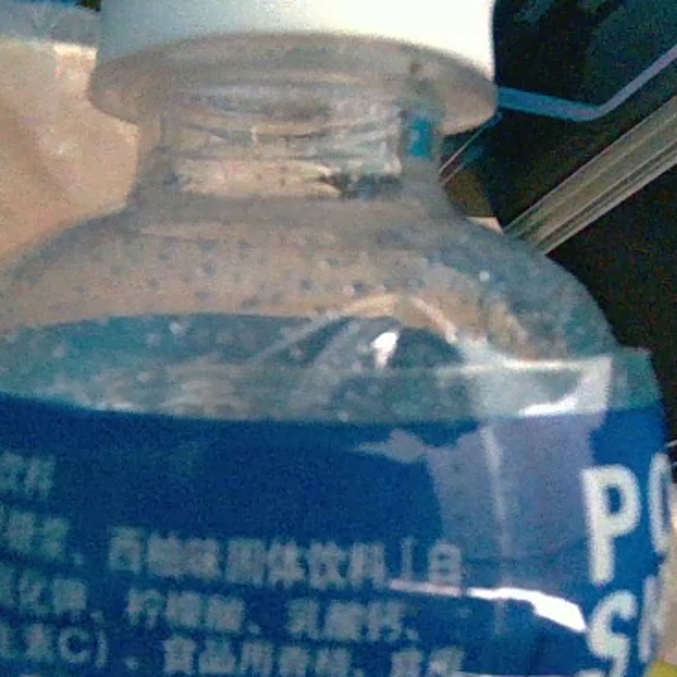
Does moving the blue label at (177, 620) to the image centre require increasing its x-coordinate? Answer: yes
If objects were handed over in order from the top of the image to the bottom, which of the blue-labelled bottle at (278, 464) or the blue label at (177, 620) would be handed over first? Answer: the blue-labelled bottle
